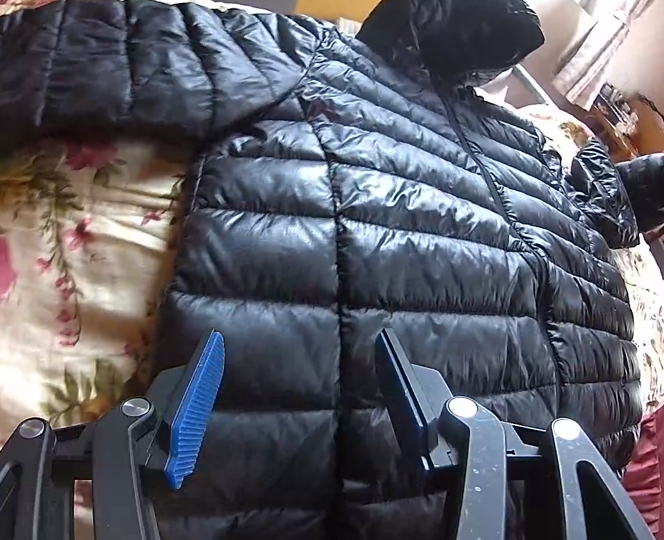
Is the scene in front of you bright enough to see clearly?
Yes, the scene is brightly lit, with shiny highlights on the dark fabric.
Let me know the depth of the black quilted hooded jacket at <391, 219>. A rough figure will do.
It's 21 cm away.
When you look at this picture and think about how far things are from the camera, which would you say is nearer, the surface at <469, 63> or the surface at <65, 191>?
That would be the surface at <65, 191>.
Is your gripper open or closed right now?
My gripper is open, with a wide gap between its two fingers.
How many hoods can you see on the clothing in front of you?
One hood
